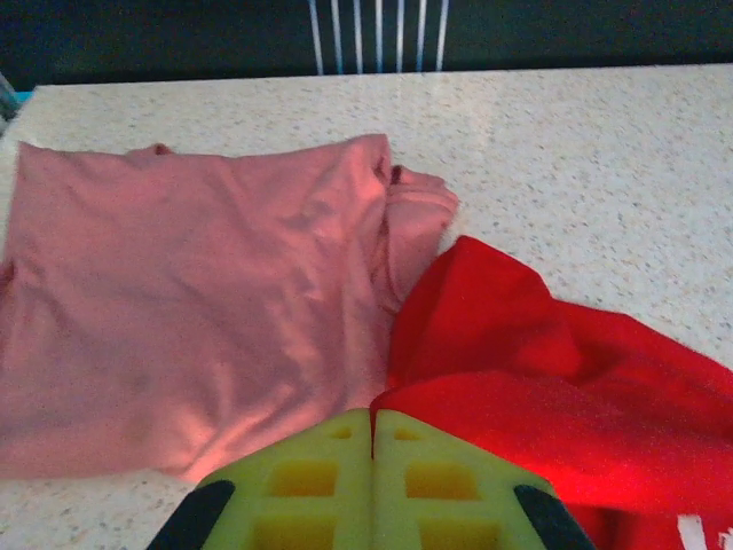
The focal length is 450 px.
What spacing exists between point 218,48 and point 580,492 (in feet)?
1.395

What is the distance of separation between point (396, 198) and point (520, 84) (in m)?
0.195

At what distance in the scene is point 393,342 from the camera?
22.6cm

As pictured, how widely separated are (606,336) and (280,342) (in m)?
0.168

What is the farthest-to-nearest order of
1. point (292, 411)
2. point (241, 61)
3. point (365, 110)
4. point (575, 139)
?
point (241, 61) > point (365, 110) > point (575, 139) > point (292, 411)

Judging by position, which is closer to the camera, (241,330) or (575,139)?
(241,330)

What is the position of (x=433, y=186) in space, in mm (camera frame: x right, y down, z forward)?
(45, -59, 298)

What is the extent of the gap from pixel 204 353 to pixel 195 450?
4.5 centimetres

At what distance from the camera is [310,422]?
199 millimetres

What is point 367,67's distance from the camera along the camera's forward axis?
0.411 m

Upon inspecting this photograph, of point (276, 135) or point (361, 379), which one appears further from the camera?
point (276, 135)

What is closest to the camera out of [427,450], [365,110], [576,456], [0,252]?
[427,450]

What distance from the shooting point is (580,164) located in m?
0.334

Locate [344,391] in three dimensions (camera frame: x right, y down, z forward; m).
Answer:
(-0.010, 0.053, 0.203)

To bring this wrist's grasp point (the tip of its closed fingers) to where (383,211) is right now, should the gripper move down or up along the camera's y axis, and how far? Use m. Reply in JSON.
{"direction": "up", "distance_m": 0.072}

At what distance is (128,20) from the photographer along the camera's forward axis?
1.238ft

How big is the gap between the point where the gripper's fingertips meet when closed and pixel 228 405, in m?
0.130

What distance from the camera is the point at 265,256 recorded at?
0.848 feet

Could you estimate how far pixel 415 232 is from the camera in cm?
27.7

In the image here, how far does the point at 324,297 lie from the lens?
0.770ft

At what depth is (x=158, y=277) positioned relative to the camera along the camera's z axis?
9.77 inches

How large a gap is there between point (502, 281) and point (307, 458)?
0.178m

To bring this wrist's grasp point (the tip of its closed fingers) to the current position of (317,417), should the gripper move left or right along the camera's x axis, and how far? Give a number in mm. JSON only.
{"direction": "left", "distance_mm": 23}

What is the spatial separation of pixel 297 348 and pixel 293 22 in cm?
30.0

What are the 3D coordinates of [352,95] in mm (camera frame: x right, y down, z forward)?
(-13, -156, 390)

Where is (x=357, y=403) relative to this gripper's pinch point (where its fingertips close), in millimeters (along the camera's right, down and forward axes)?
(-5, 23, 105)

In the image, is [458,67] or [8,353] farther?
[458,67]
